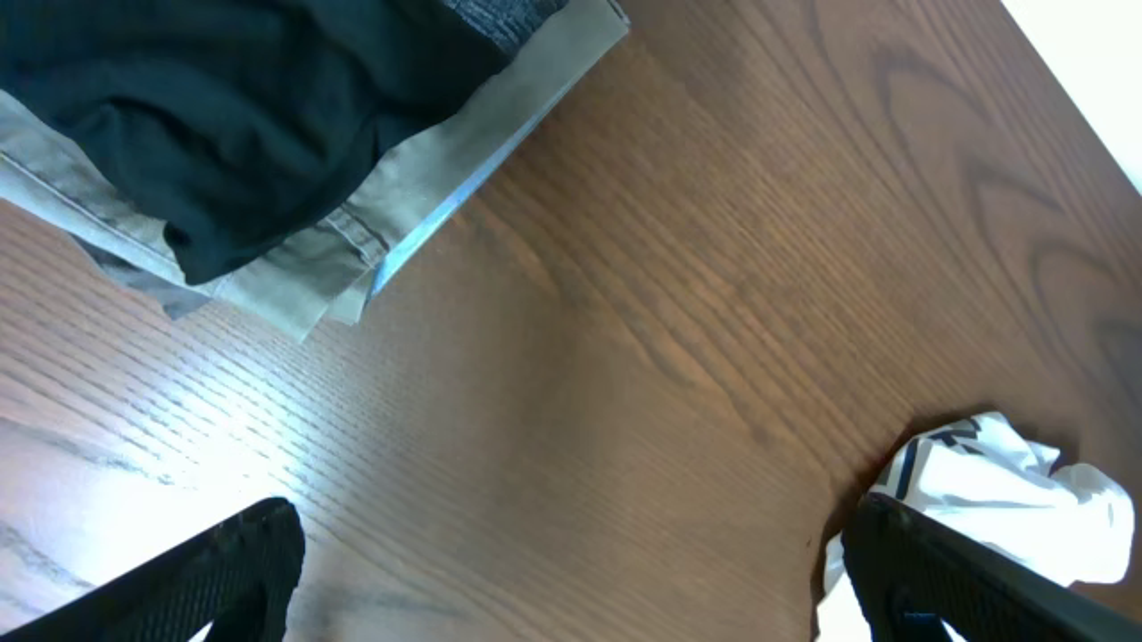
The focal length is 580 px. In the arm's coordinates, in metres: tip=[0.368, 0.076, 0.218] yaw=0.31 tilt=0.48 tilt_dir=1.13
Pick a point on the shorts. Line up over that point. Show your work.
Shorts: at (232, 107)
Where the gripper would land: (431, 339)
Gap right in the image ≈ -0.074 m
Gap up in the image ≈ 0.095 m
Image right, in the arm's axes = (cos(yaw), sin(yaw)) = (cos(0.31), sin(0.31)) = (0.952, 0.305)
Image up, in the arm's axes = (-sin(yaw), cos(yaw)) = (-0.305, 0.952)
Move = gap right × image right + gap up × image up = -0.074 × (0.952, 0.305) + 0.095 × (-0.305, 0.952) = (-0.099, 0.068) m
Target = tip + move = (0.368, 0.076) + (-0.099, 0.068) = (0.269, 0.144) m
Length of the move = √((-0.099)² + 0.068²) = 0.120 m
Lined up before the move (within 0.02 m)? 0.120 ≥ 0.02, so no
